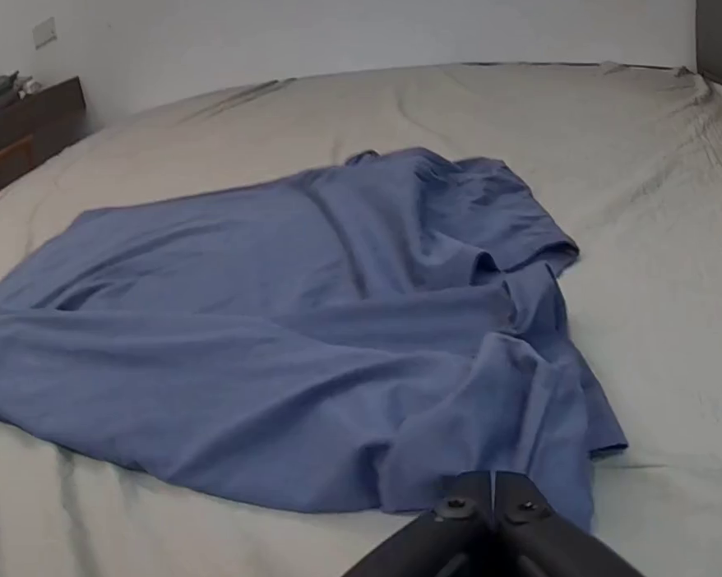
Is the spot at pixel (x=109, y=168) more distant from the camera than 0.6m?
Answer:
yes
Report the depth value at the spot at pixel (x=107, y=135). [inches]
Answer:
54
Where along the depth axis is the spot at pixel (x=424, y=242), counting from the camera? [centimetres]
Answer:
35
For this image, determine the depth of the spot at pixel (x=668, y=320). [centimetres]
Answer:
24
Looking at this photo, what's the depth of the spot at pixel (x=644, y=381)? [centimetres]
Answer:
21
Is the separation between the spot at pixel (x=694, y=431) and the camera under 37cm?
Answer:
yes
